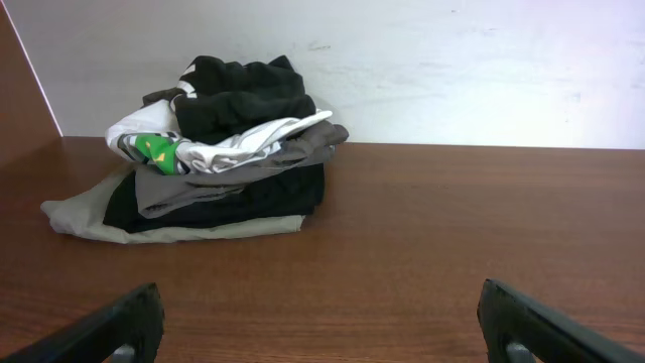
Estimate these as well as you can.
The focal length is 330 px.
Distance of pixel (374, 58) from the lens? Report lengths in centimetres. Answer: 54.9 centimetres
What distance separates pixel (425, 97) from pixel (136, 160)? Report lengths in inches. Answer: 18.2 inches
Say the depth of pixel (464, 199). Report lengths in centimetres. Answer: 45.7 centimetres
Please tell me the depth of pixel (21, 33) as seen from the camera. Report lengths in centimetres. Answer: 56.6 centimetres
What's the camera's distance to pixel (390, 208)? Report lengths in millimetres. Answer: 438 millimetres
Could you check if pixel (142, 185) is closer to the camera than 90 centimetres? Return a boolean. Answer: true
